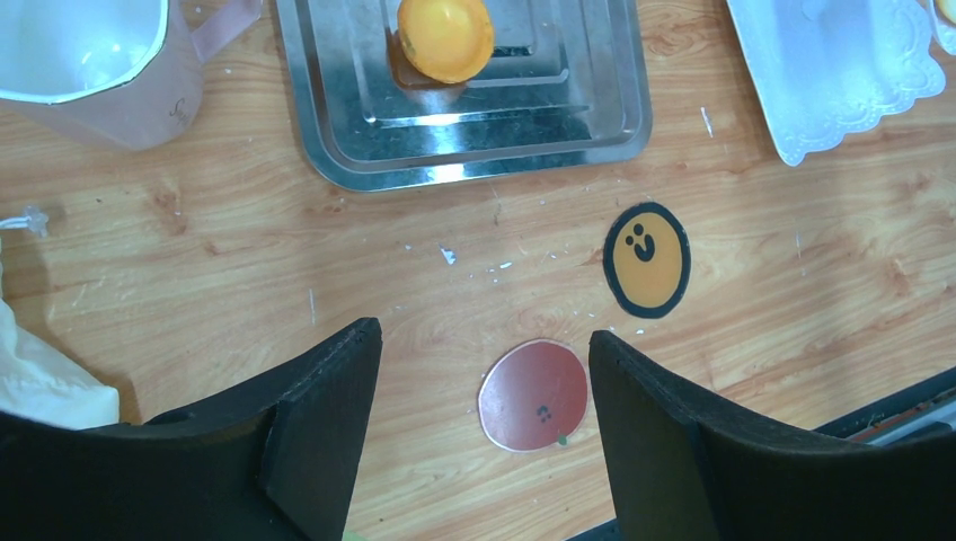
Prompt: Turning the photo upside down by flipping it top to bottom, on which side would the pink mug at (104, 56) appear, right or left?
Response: left

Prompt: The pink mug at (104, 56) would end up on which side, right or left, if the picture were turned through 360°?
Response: left

